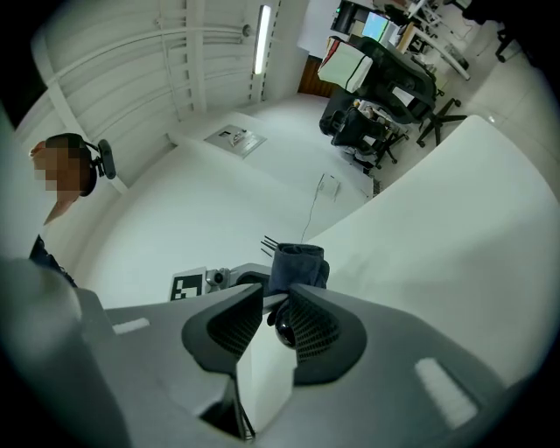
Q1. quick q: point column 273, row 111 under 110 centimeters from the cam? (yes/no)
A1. No.

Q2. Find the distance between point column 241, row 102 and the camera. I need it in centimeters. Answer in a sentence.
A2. Relative to the camera, point column 241, row 102 sits at a depth of 223 centimeters.

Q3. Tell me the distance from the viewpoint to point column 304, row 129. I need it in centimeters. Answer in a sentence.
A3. Measured from the camera, point column 304, row 129 is 205 centimeters away.

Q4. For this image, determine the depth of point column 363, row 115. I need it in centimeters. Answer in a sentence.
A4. Point column 363, row 115 lies at roughly 108 centimeters from the camera.

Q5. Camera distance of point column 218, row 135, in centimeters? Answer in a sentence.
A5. The estimated depth of point column 218, row 135 from the camera is 133 centimeters.

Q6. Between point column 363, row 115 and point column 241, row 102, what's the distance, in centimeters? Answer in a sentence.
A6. The distance separating point column 363, row 115 and point column 241, row 102 is roughly 248 centimeters.

